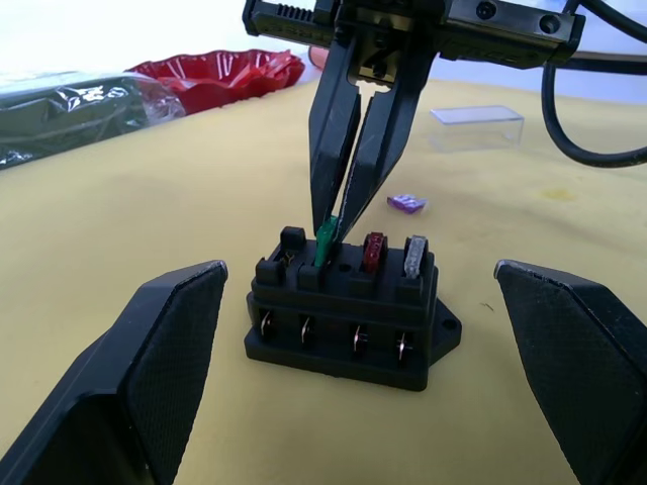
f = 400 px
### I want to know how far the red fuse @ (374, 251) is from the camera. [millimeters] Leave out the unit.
142

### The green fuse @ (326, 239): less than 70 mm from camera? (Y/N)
N

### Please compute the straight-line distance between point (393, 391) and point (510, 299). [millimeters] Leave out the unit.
59

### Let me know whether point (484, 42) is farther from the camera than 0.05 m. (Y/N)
Y

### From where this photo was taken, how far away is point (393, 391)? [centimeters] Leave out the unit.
13.8

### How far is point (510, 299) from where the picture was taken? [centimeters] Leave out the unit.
9.7

